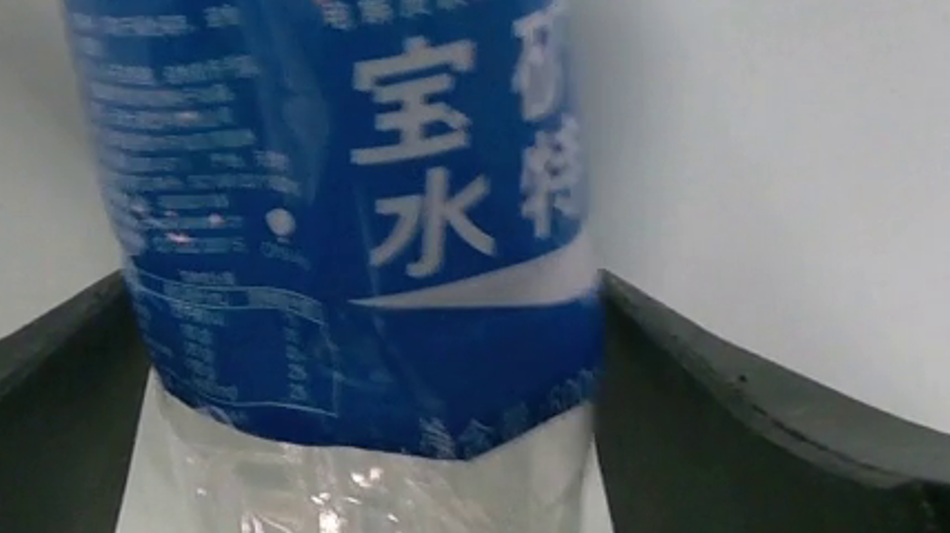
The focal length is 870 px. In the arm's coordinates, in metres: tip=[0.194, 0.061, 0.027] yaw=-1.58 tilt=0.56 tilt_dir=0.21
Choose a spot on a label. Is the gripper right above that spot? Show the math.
Label: pixel (336, 127)
Going straight down, the gripper lands at: (360, 287)
Offset right in the picture ≈ 0.004 m
Offset up in the picture ≈ 0.040 m
Picture right, in the arm's axes = (cos(yaw), sin(yaw)) = (cos(-1.58), sin(-1.58)) = (-0.009, -1.000)
Picture up, in the arm's axes = (-sin(yaw), cos(yaw)) = (1.000, -0.009)
Move = offset right * picture right + offset up * picture up = 0.004 * (-0.009, -1.000) + 0.040 * (1.000, -0.009) = (0.040, -0.004) m
Target = tip + move = (0.194, 0.061) + (0.040, -0.004) = (0.234, 0.057) m
Distance to move = sqrt(0.040^2 + (-0.004)^2) = 0.040 m
Lined up (within 0.02 m)? 0.040 >= 0.02, so no
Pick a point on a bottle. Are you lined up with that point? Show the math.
Bottle: pixel (316, 1)
Going straight down, the gripper lands at: (360, 287)
Offset right in the picture ≈ 0.002 m
Offset up in the picture ≈ 0.054 m
Picture right, in the arm's axes = (cos(yaw), sin(yaw)) = (cos(-1.58), sin(-1.58)) = (-0.009, -1.000)
Picture up, in the arm's axes = (-sin(yaw), cos(yaw)) = (1.000, -0.009)
Move = offset right * picture right + offset up * picture up = 0.002 * (-0.009, -1.000) + 0.054 * (1.000, -0.009) = (0.054, -0.002) m
Target = tip + move = (0.194, 0.061) + (0.054, -0.002) = (0.248, 0.059) m
Distance to move = sqrt(0.054^2 + (-0.002)^2) = 0.054 m
Lined up (within 0.02 m)? 0.054 >= 0.02, so no
